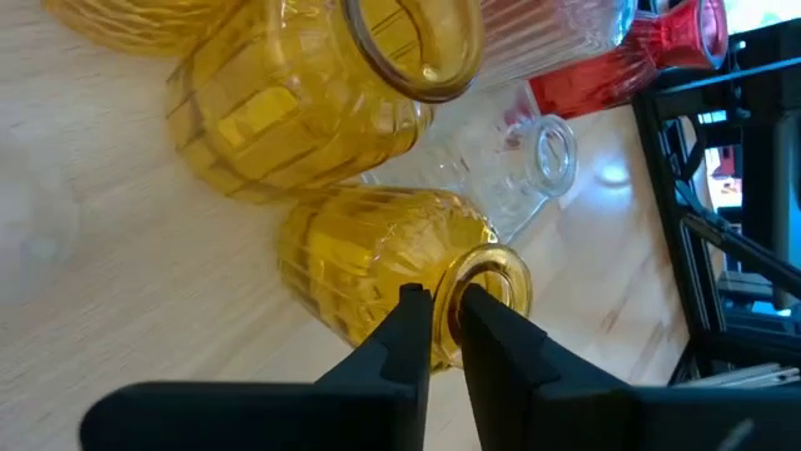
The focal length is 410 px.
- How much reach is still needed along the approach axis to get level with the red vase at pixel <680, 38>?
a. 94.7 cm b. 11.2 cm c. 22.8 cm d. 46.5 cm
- b
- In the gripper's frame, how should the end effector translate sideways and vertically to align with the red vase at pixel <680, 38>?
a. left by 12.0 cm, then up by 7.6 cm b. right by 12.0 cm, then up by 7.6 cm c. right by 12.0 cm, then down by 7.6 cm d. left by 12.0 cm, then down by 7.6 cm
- b
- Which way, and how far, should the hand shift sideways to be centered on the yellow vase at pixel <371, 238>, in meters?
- Left by 0.020 m.
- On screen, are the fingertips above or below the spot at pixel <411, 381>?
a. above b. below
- a
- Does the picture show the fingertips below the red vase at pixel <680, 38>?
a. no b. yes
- b
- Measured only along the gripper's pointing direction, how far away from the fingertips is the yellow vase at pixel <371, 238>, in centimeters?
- 1.5 cm.
